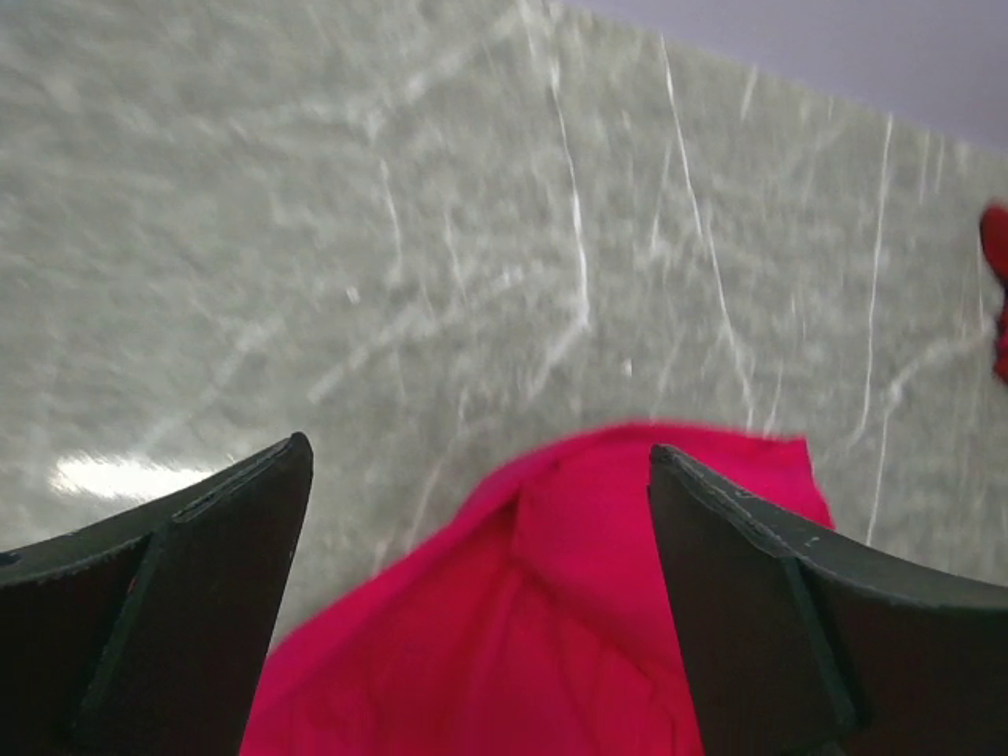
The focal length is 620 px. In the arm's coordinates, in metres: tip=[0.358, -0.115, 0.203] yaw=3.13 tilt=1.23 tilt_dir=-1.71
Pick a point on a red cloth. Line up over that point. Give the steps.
Red cloth: at (520, 637)
Going straight down, the gripper lands at: (366, 524)
Offset right in the picture ≈ 0.082 m
Offset up in the picture ≈ -0.055 m
Picture right, in the arm's axes = (cos(yaw), sin(yaw)) = (cos(3.13), sin(3.13)) = (-1.000, 0.012)
Picture up, in the arm's axes = (-sin(yaw), cos(yaw)) = (-0.012, -1.000)
Move = offset right · picture right + offset up · picture up = 0.082 · (-1.000, 0.012) + (-0.055) · (-0.012, -1.000) = (-0.081, 0.056) m
New position = tip + move = (0.358, -0.115) + (-0.081, 0.056) = (0.277, -0.059) m
Length of the move = √((-0.081)² + 0.056²) = 0.098 m
Lined up before moving (within 0.02 m)? 0.098 ≥ 0.02, so no
